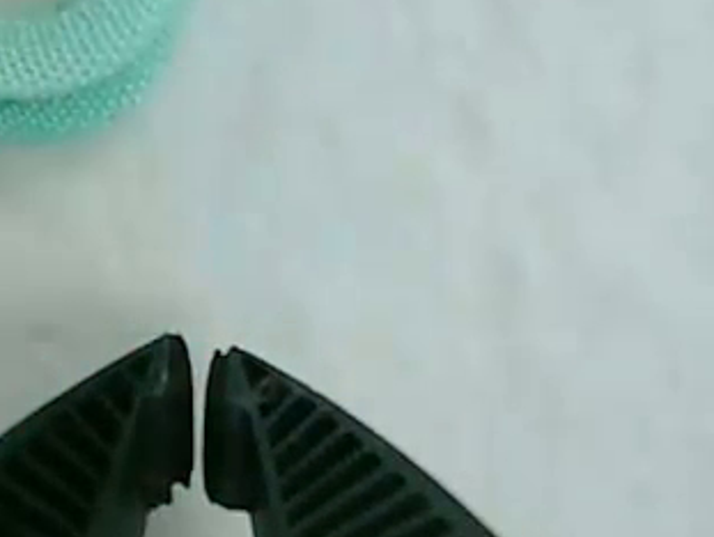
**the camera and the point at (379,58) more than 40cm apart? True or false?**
false

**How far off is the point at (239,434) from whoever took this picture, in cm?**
12.3

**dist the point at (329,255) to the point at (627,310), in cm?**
4.9

